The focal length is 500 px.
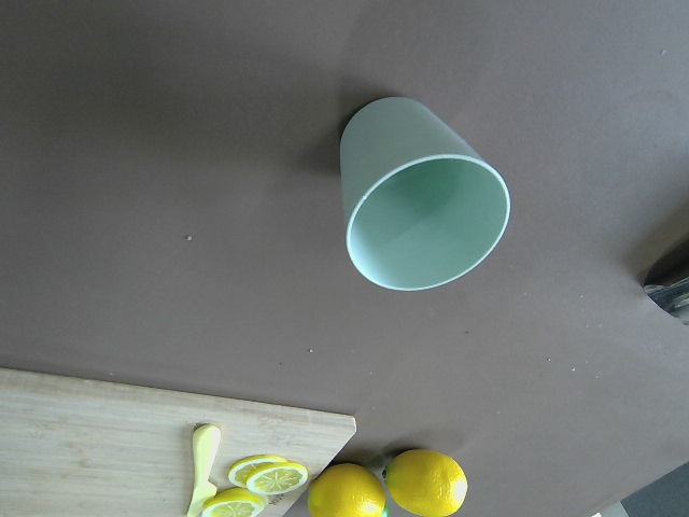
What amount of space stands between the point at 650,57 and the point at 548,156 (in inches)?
2.94

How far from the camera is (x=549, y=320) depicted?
428mm

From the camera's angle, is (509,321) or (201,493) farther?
(201,493)

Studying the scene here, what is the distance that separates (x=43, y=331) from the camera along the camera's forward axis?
1.114ft

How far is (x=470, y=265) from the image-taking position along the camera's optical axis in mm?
248

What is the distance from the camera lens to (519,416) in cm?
53.0

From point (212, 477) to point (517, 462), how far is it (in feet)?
1.195

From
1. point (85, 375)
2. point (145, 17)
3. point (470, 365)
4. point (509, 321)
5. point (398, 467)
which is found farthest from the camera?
point (398, 467)

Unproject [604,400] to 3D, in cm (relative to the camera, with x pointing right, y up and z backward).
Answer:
(28.0, -15.5, -53.8)

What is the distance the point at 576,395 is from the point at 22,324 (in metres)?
0.507

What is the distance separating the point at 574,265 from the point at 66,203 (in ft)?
1.156

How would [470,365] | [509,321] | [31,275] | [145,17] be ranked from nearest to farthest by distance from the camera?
[145,17], [31,275], [509,321], [470,365]

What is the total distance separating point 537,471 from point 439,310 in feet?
1.228

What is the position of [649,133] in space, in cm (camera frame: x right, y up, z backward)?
(19.3, 7.9, -31.5)

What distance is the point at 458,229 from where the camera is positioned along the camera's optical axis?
0.859 ft

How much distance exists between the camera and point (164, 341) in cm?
36.5

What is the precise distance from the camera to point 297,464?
477 millimetres

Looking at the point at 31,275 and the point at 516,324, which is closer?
the point at 31,275

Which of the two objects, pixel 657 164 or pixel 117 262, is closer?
pixel 117 262

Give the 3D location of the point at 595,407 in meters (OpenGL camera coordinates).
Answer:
(0.275, -0.166, -0.546)

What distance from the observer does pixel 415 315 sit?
0.393 metres

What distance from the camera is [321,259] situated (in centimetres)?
33.9

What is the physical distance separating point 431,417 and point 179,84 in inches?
15.42
